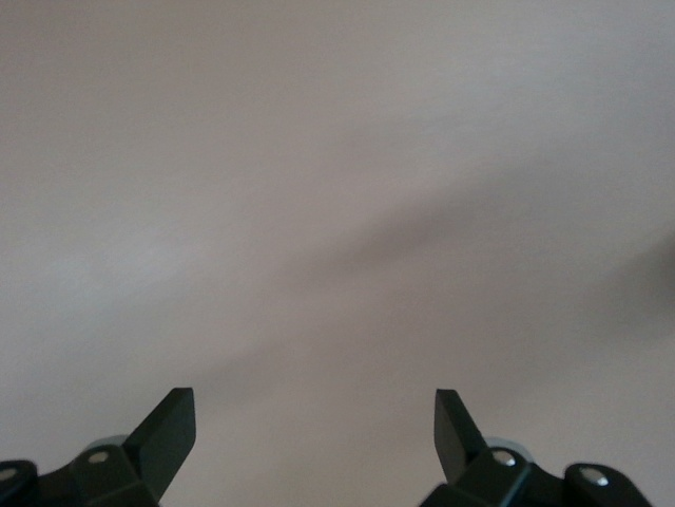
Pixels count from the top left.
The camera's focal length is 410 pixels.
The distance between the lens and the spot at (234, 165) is 31.6 cm.
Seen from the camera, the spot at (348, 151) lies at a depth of 32.3 cm.
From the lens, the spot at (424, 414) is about 36.2 cm away.
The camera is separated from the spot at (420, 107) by 32.3 cm.
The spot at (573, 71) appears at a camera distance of 33.0 cm.
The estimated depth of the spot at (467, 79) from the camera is 32.3 cm.
